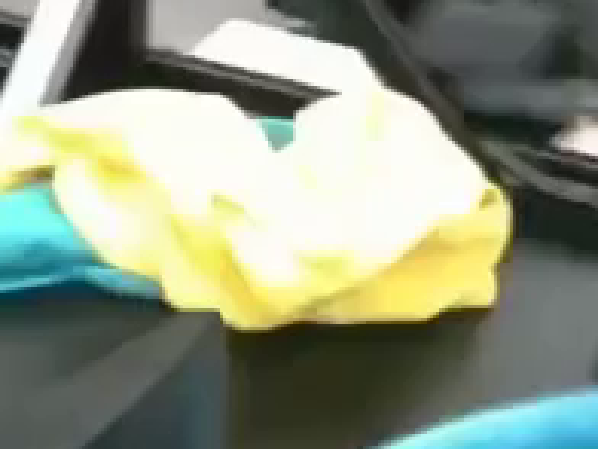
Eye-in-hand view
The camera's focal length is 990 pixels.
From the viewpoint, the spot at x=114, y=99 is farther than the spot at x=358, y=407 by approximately 65 mm.
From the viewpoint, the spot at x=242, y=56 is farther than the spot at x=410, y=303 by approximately 224 mm.
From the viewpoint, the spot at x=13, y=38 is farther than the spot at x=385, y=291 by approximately 204 mm.
